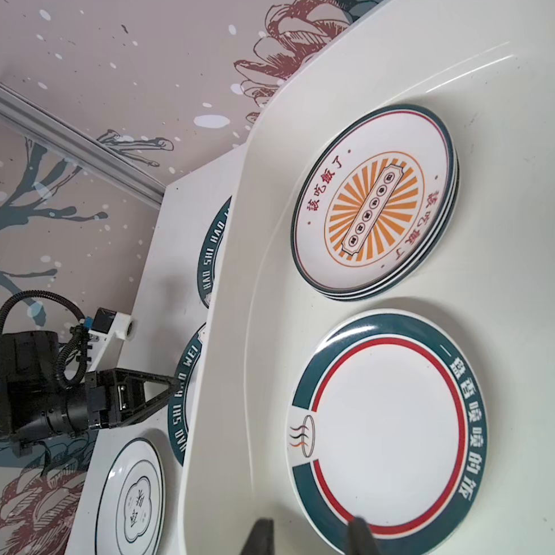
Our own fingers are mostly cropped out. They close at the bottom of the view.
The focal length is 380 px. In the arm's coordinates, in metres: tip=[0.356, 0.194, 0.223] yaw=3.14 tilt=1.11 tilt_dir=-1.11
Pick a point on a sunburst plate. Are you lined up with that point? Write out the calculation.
Sunburst plate: pixel (376, 202)
Where the gripper would land, going straight down: (528, 524)
Error right in the image ~ -0.062 m
Error up in the image ~ 0.257 m
Image right, in the arm's axes = (cos(yaw), sin(yaw)) = (cos(3.14), sin(3.14)) = (-1.000, 0.002)
Image up, in the arm's axes = (-sin(yaw), cos(yaw)) = (-0.002, -1.000)
Move = error right * image right + error up * image up = -0.062 * (-1.000, 0.002) + 0.257 * (-0.002, -1.000) = (0.061, -0.257) m
Target = tip + move = (0.356, 0.194) + (0.061, -0.257) = (0.417, -0.063) m
Distance to move = sqrt(0.061**2 + (-0.257)**2) = 0.264 m
Lined up (within 0.02 m)? 0.264 >= 0.02, so no
